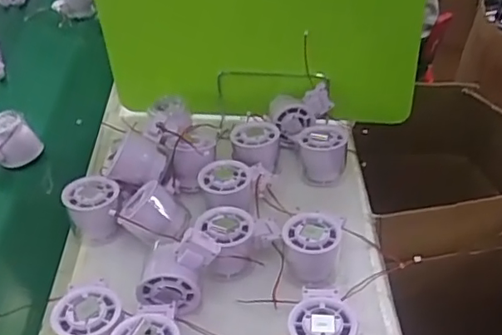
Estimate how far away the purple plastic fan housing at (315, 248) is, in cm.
60.4
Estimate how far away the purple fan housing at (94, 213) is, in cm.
65.5
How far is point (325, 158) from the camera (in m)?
0.696
